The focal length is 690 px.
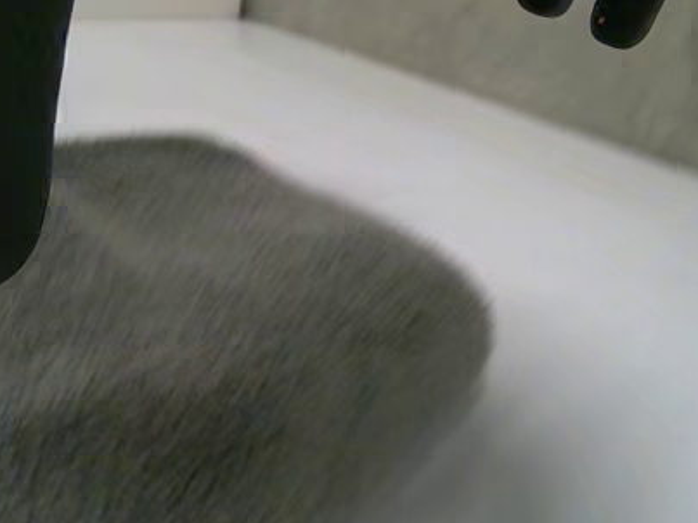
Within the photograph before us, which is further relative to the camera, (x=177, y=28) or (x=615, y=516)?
(x=177, y=28)

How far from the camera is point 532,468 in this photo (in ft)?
0.87

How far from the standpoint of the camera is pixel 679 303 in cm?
40.7

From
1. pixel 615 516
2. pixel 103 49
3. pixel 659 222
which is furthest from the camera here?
pixel 103 49

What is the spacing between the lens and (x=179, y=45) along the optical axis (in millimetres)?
752

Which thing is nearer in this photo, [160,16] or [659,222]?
[659,222]

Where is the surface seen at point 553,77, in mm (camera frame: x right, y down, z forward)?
(208, -188, 682)

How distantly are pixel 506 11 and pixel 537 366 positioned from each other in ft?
1.60

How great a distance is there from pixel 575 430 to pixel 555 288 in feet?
0.41

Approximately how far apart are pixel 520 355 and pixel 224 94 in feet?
1.38

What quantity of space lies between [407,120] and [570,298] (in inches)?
12.12

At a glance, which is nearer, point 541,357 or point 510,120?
point 541,357

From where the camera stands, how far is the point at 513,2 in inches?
27.03

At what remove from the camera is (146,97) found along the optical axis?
1.997 ft

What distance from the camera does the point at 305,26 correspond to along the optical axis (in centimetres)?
87.7

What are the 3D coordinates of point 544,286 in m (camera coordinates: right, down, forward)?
(0.113, 0.014, 0.399)

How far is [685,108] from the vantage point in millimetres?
611

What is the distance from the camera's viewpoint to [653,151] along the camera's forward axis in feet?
2.10

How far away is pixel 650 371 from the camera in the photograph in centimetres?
33.9

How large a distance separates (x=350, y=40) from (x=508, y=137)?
0.946 feet

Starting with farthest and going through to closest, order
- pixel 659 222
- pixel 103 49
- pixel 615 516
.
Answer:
1. pixel 103 49
2. pixel 659 222
3. pixel 615 516

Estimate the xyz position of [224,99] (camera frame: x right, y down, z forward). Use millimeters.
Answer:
(-117, -153, 630)

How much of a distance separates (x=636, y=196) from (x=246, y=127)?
0.33 meters
